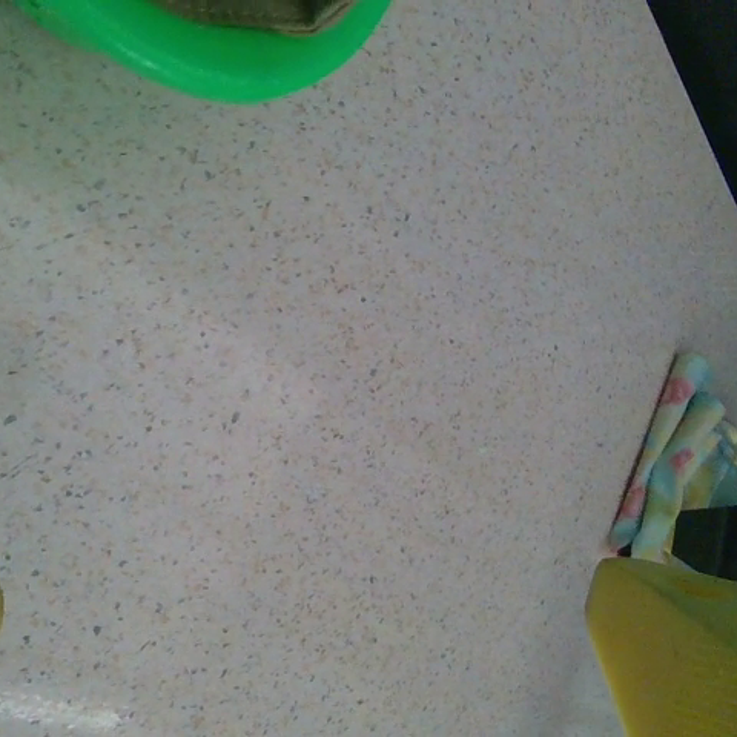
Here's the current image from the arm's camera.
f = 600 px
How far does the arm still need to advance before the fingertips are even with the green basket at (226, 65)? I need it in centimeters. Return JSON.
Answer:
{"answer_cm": 9.3}
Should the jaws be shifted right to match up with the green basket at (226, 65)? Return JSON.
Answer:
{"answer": false}
